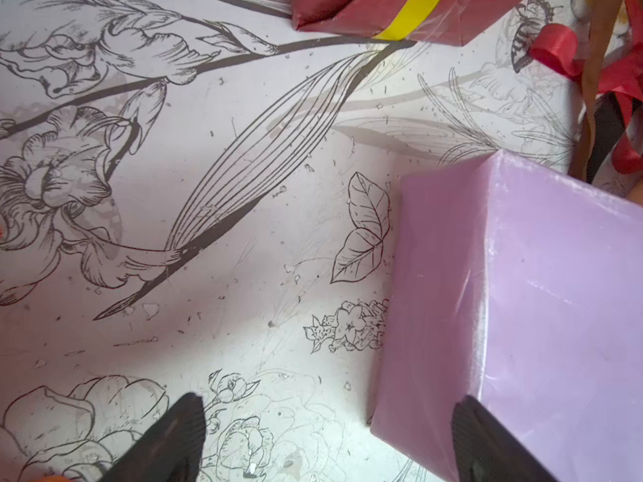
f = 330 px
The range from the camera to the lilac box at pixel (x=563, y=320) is 13.9cm.
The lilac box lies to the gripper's right.
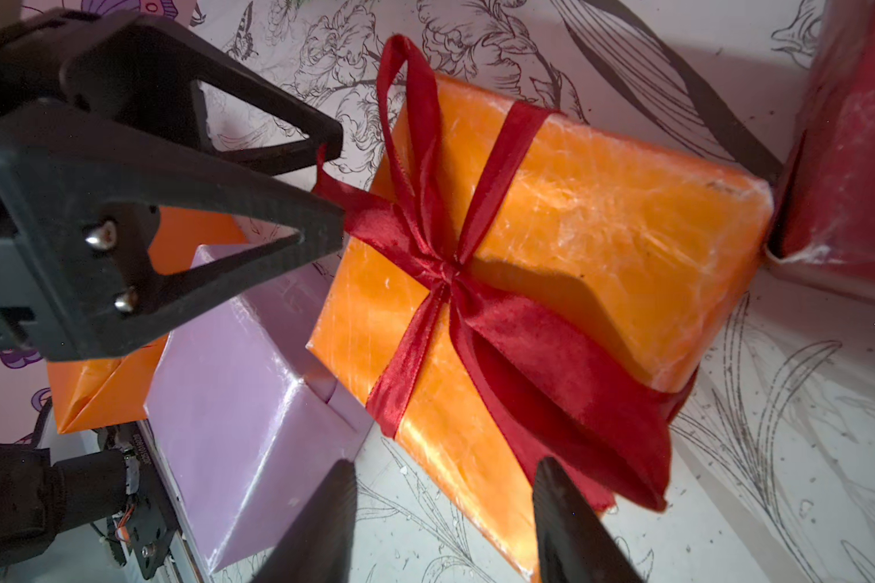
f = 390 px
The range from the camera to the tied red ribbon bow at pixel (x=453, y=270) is 13.6cm.
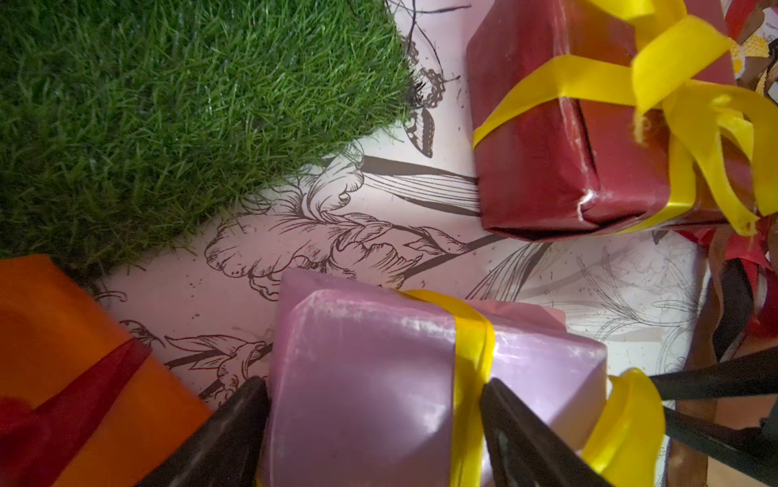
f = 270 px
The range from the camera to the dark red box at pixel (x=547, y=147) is 13.2cm.
